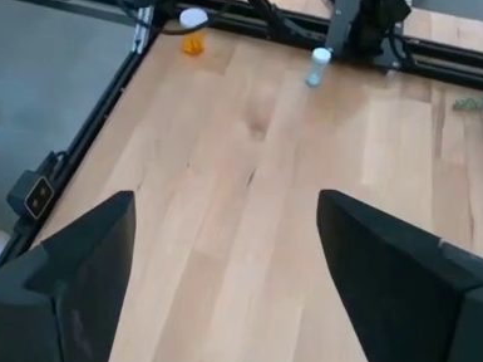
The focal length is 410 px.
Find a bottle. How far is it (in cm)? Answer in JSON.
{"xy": [321, 54], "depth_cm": 62.5}
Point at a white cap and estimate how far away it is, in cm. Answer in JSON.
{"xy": [192, 15], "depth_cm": 67.0}
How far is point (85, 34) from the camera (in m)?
2.032
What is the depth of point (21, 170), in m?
1.552
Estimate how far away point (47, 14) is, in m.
2.130
